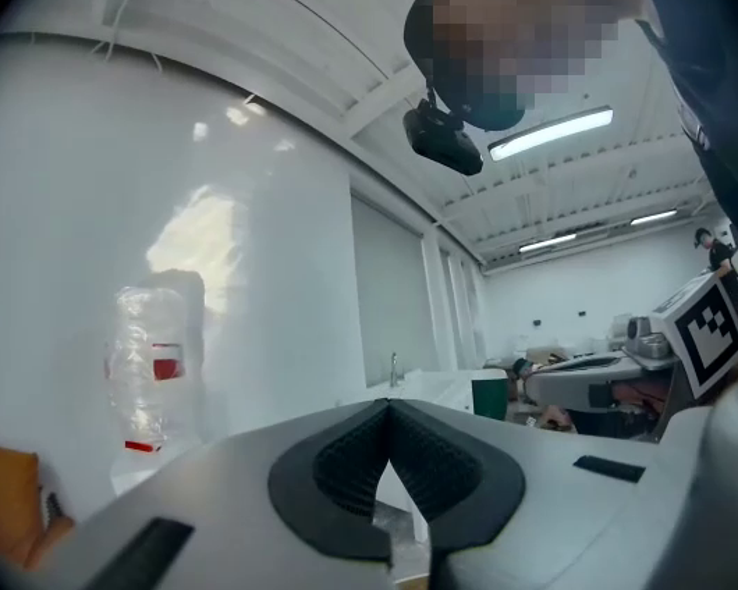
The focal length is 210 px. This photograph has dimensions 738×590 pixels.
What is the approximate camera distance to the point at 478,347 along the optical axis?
382.9cm

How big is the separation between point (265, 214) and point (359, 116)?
1.07 meters

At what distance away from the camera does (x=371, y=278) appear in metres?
1.84

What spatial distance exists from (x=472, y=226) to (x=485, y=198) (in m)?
0.92

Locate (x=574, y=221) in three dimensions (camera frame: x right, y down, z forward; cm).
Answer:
(367.3, -137.6, 268.0)

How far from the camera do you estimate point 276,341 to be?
38.40 inches

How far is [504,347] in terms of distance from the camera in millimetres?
4289

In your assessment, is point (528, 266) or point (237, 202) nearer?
point (237, 202)

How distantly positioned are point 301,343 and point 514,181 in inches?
116.87

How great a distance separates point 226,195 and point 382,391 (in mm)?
1478

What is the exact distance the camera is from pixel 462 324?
3407 mm

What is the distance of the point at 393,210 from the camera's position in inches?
91.85

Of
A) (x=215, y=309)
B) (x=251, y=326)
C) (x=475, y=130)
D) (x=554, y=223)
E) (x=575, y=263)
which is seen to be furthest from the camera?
(x=575, y=263)

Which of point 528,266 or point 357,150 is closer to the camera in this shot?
point 357,150

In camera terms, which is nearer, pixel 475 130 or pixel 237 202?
pixel 237 202

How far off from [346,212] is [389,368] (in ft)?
4.42

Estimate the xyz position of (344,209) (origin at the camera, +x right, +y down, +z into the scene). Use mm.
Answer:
(-193, -662, 1557)

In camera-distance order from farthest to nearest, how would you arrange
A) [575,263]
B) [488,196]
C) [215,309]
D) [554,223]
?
[575,263]
[554,223]
[488,196]
[215,309]

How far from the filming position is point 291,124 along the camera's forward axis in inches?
50.91

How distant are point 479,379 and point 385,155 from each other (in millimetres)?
2366

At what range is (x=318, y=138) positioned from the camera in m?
1.48

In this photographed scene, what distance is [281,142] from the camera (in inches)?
47.69

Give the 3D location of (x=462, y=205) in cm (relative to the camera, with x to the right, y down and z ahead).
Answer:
(127.9, -125.7, 260.1)
